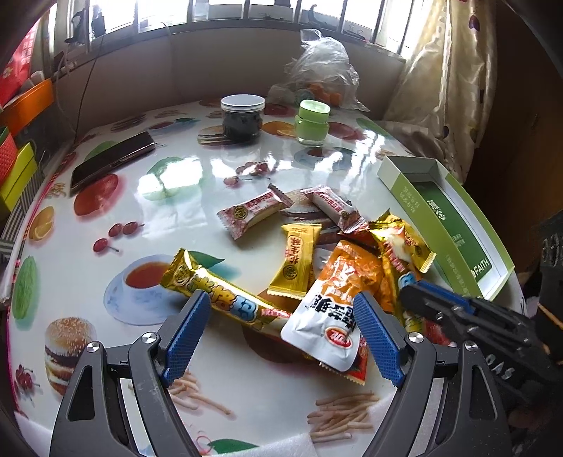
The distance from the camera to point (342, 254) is 19 centimetres.
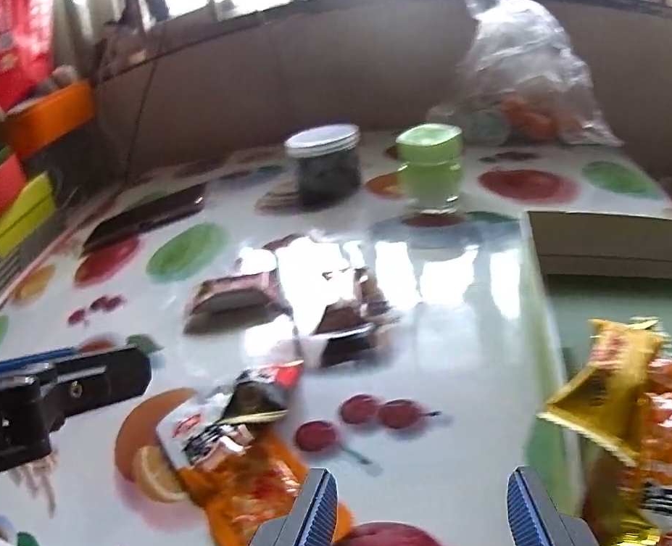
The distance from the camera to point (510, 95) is 48 centimetres.
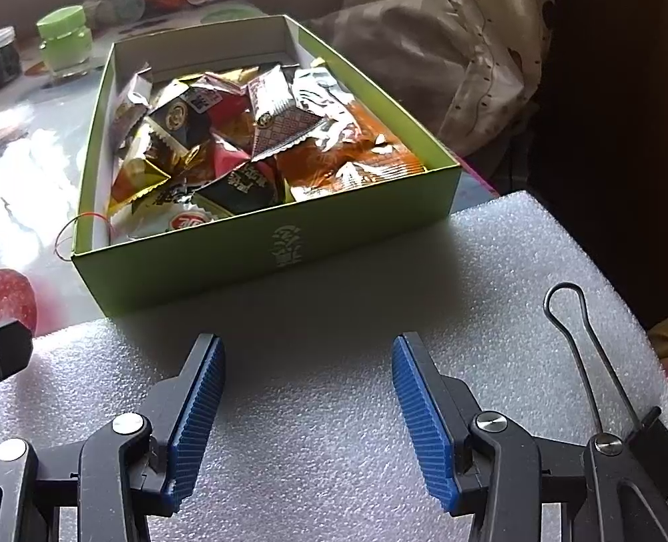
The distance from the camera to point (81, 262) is 12 centimetres.
